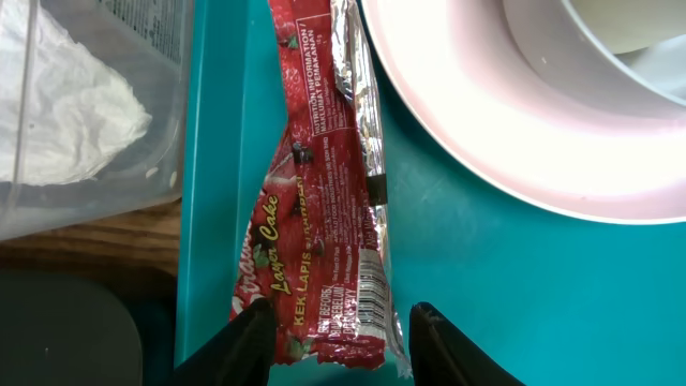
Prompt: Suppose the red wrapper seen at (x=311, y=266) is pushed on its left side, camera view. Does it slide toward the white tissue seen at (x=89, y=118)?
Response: No

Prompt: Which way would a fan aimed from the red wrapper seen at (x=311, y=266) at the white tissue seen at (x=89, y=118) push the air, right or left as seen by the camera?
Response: Left

